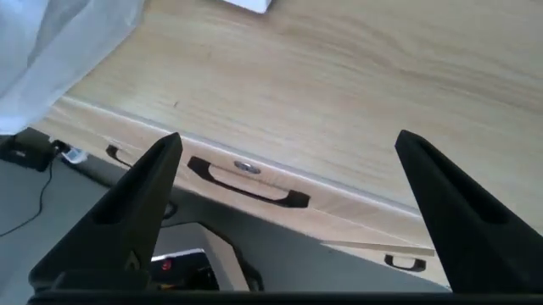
Is the surface at 490,16 out past 200 mm from the camera? Format: JSON
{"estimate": true}
Where along the depth axis is the surface at 420,61, counting from the camera? (Unit: mm) Format: JSON
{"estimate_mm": 265}
Need depth of the surface at 222,127 from the camera. (Unit: mm) Format: JSON
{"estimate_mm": 236}
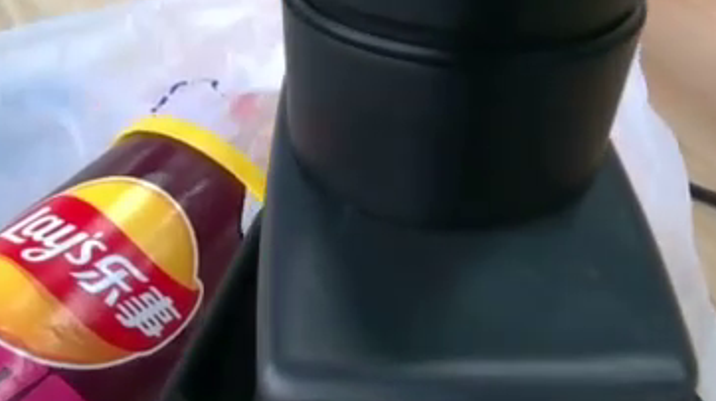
Is the surface at 175,279 out past 66 mm from the camera? Format: JSON
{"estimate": true}
Where along the depth axis is the black square pump bottle at pixel 471,340, counting from the camera? (Unit: mm) Format: JSON
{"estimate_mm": 57}
Need depth of the surface at 125,87 from the camera. (Unit: mm) Format: JSON
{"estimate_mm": 225}
